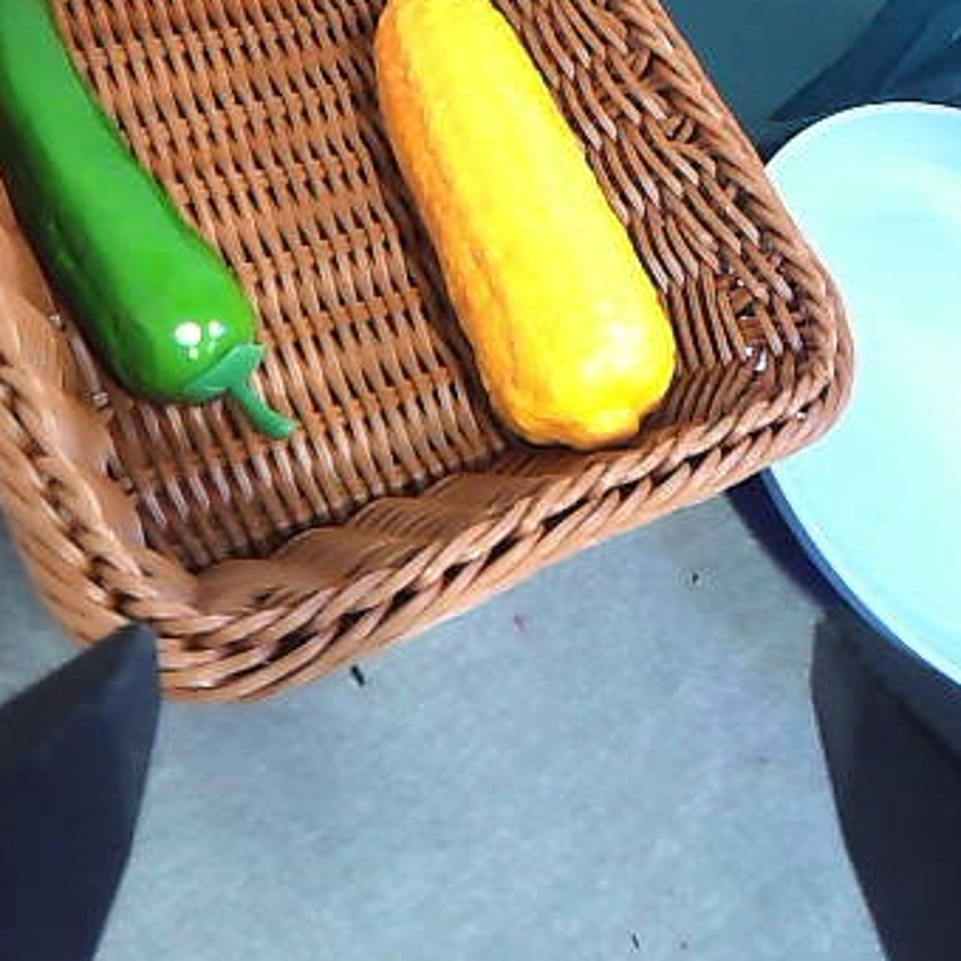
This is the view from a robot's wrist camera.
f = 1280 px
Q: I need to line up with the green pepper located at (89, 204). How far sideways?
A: That's 8.8 cm to the left.
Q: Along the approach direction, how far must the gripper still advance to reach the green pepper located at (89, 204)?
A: 16.6 cm or so.
